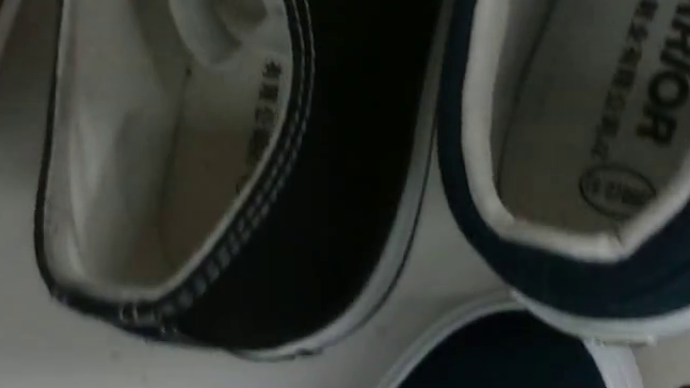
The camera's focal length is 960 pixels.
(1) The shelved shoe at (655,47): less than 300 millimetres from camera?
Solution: yes
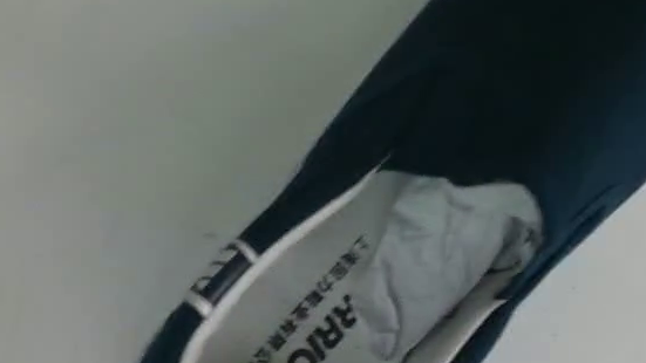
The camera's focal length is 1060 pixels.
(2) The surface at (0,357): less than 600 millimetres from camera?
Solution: yes
